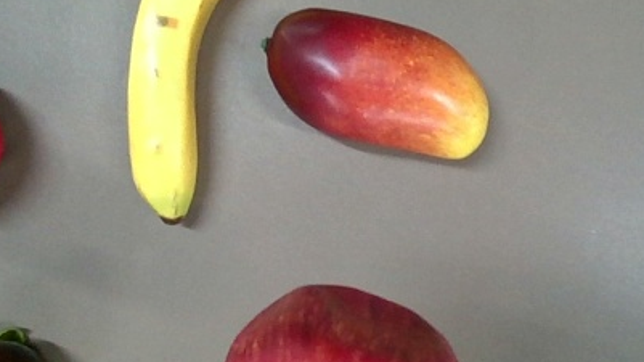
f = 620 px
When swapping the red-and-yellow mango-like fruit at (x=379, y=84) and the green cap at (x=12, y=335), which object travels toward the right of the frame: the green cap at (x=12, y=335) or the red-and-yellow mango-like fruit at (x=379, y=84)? the green cap
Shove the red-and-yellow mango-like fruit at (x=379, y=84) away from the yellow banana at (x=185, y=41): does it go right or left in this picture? right
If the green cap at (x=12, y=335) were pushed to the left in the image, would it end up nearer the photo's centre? no
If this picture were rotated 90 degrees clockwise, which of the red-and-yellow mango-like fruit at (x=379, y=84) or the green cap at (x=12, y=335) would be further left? the green cap
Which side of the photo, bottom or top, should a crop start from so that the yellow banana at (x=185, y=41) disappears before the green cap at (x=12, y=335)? top
